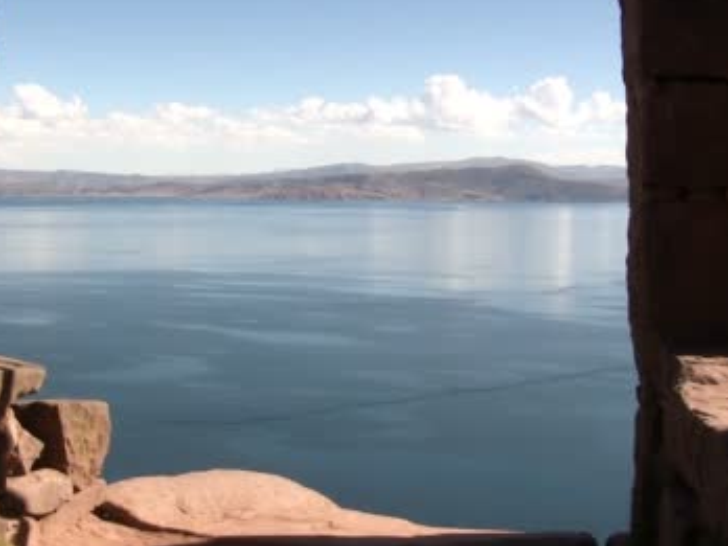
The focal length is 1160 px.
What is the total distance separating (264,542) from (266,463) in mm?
5014

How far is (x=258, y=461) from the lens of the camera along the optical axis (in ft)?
37.2

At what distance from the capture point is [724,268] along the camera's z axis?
522cm

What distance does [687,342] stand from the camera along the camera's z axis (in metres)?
5.17

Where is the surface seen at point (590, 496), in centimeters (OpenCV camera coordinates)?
(199, 197, 1040)

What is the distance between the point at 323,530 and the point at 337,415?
19.9 feet

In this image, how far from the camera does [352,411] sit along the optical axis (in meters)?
13.3

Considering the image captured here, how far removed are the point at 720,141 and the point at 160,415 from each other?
334 inches

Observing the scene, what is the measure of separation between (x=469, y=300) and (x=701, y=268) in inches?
664

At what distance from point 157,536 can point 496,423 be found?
6.83 m

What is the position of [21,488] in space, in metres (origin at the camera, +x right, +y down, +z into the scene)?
(-1.83, 1.16, 6.06)

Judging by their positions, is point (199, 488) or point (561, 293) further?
point (561, 293)

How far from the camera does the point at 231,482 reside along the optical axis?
8.03 m

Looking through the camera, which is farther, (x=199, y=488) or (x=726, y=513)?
(x=199, y=488)

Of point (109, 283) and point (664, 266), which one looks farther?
point (109, 283)

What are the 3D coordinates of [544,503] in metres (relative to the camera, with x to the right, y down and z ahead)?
(1.56, 2.00, 10.23)

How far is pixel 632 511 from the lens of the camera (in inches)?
207

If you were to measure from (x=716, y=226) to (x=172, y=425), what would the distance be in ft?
26.4

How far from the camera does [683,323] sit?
206 inches

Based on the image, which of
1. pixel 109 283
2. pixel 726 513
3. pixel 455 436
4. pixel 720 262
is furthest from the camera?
pixel 109 283

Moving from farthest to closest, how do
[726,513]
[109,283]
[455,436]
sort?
[109,283]
[455,436]
[726,513]

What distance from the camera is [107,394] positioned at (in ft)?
42.9

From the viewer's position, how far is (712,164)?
5218 mm
